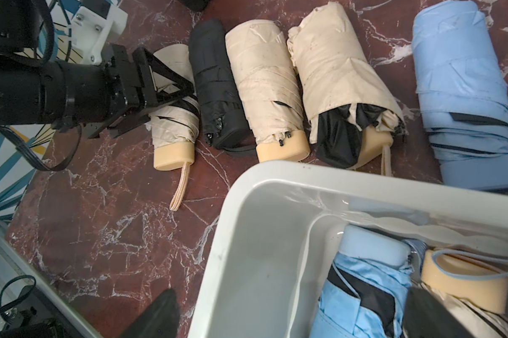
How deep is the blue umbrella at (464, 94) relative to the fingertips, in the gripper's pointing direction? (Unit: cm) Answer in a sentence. The blue umbrella at (464, 94) is 15.9 cm ahead.
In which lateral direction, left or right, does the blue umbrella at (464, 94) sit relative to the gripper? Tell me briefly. Right, no doubt.
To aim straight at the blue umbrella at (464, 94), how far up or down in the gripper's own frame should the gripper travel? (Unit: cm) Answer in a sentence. That's 1.8 cm up, gripper frame.
